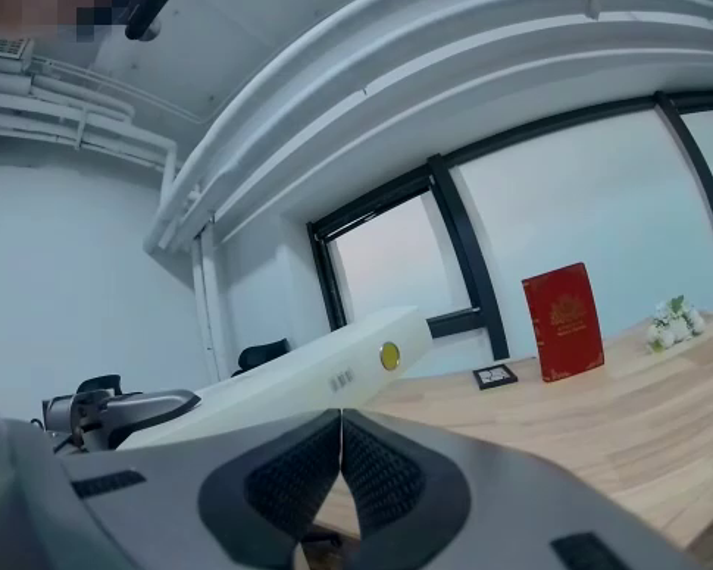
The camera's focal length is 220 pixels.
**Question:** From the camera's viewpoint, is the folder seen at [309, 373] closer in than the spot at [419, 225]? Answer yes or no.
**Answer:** yes

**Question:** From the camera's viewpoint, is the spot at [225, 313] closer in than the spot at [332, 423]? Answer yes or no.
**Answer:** no

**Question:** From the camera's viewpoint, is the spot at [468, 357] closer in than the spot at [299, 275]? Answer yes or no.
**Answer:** yes

